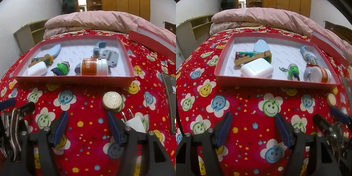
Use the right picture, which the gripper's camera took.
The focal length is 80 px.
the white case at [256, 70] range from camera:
137 millimeters
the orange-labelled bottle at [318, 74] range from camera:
139 millimeters
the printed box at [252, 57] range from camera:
163 millimeters
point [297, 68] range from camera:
156 millimeters
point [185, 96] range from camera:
113 millimeters
